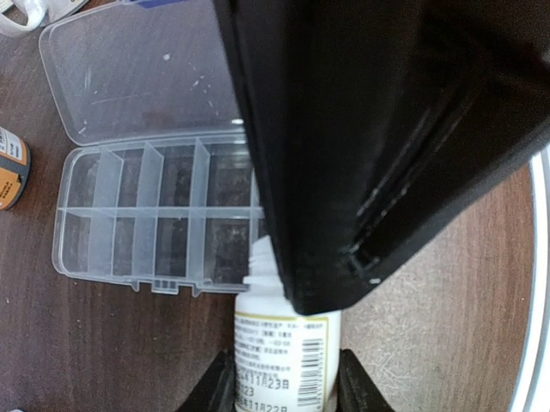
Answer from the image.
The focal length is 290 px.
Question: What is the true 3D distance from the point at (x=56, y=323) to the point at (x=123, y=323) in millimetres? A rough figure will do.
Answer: Straight line: 51 millimetres.

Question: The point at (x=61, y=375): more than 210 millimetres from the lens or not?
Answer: no

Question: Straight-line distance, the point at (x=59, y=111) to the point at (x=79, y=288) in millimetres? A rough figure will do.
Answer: Just about 118 millimetres.

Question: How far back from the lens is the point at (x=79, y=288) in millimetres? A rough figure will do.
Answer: It's about 126 millimetres away.

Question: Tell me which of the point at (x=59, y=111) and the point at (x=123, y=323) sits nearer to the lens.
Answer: Closer: the point at (x=123, y=323)

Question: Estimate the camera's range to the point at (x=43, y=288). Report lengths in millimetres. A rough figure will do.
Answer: It's roughly 126 millimetres from the lens.

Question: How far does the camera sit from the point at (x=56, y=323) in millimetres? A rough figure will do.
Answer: 122 millimetres or so.

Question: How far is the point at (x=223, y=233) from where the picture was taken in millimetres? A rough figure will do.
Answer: It's roughly 129 millimetres from the lens.

